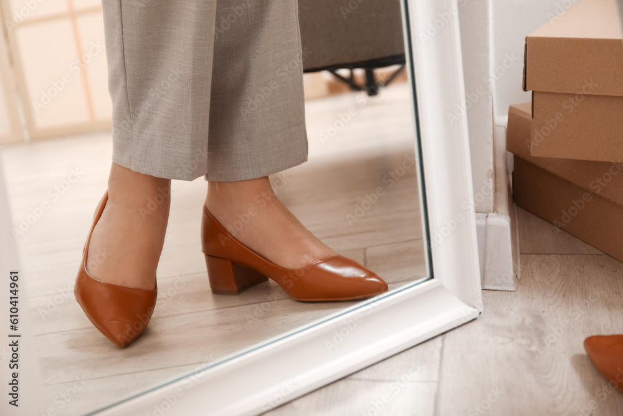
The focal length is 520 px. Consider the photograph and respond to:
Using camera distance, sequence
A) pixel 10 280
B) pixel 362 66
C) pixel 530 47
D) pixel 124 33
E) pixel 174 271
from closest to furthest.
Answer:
pixel 10 280 < pixel 124 33 < pixel 530 47 < pixel 174 271 < pixel 362 66

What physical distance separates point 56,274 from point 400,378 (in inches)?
14.6

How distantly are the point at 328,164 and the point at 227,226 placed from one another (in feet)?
0.83

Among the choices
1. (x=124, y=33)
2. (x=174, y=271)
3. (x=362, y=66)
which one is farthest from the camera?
(x=362, y=66)

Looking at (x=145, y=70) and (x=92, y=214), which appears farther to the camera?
(x=92, y=214)

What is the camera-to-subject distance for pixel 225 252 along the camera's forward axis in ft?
1.97

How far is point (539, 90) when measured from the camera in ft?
1.75

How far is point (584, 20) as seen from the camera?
1.82ft

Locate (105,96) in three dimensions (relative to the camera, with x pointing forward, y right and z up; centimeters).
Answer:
(54, -22, 12)

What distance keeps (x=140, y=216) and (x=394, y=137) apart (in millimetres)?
332

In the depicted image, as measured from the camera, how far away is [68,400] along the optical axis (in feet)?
1.38

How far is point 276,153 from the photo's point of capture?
56 cm

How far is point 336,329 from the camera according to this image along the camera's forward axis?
473mm

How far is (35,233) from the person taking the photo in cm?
53

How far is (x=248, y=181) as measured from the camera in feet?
1.87

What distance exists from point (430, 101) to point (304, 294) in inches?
9.3

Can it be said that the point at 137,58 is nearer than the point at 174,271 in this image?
Yes

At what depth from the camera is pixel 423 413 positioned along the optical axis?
0.40m

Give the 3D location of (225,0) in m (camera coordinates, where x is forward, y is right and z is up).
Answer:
(0.51, -0.08, 0.20)

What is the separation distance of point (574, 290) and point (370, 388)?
27cm

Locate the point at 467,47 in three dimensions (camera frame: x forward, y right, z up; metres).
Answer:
(0.55, 0.17, 0.17)

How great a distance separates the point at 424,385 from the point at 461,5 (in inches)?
14.9
